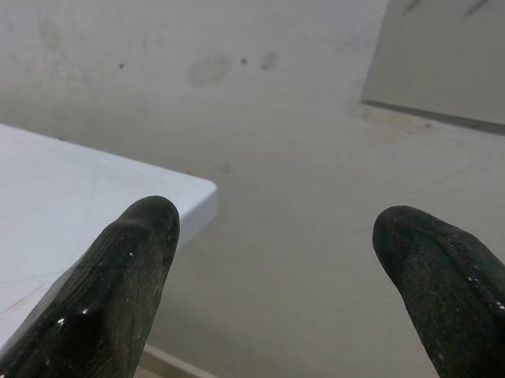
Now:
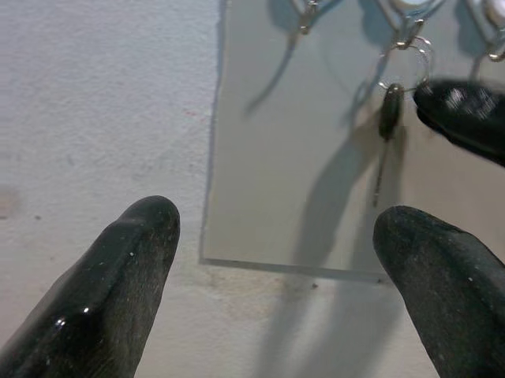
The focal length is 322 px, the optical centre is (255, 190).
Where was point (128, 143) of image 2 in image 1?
[336, 32]
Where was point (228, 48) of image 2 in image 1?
out of view
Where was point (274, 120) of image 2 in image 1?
[419, 18]
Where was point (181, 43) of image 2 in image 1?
out of view
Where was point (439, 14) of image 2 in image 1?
out of view
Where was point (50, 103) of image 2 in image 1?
[303, 10]
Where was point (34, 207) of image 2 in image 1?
[284, 65]
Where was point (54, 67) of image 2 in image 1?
out of view
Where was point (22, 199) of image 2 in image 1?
[279, 60]
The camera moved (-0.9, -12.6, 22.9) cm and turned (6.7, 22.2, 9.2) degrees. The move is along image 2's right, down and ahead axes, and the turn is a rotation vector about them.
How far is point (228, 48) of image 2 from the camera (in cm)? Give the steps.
Match in image 1: out of view, so can't triangulate
Estimated depth ≈ 19.5 cm
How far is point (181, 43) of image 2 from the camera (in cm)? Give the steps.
Match in image 1: out of view, so can't triangulate
Estimated depth ≈ 19.4 cm
